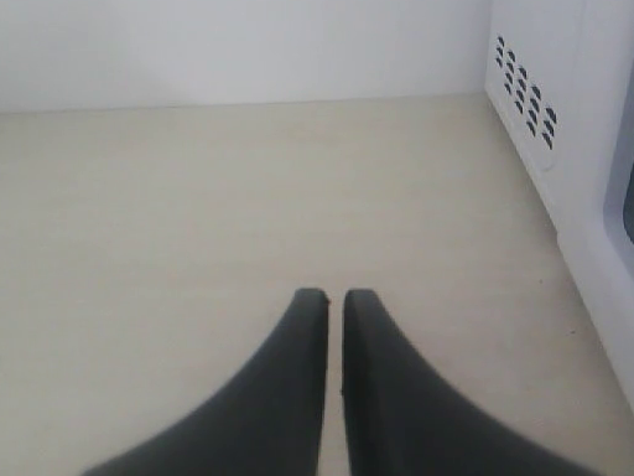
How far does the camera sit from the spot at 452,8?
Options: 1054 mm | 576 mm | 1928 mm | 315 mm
576 mm
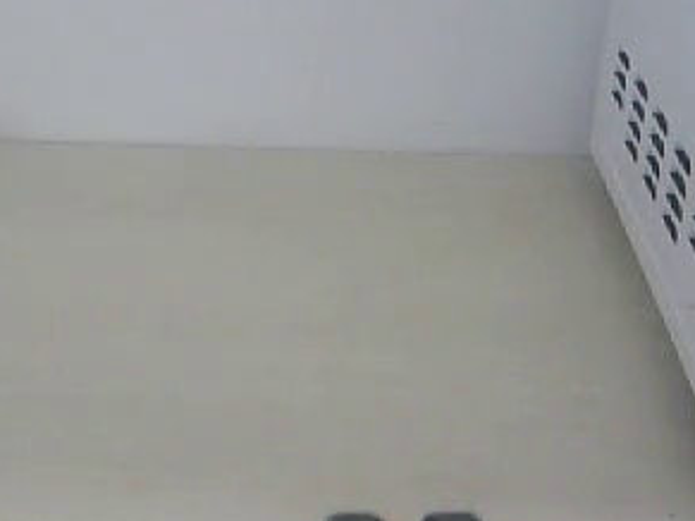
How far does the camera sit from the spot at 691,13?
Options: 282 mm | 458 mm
458 mm
